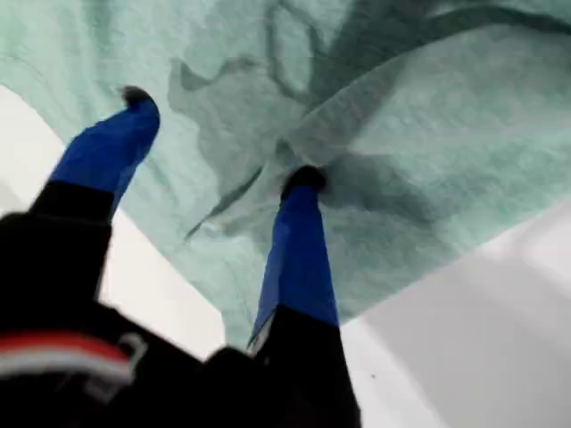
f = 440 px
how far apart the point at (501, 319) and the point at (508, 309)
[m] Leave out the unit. 0.004
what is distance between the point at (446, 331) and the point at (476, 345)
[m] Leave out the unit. 0.011
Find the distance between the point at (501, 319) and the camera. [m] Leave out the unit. 0.146
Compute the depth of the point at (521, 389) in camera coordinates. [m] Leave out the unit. 0.152
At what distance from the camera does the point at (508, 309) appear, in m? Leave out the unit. 0.144
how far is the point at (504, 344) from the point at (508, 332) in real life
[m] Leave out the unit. 0.005
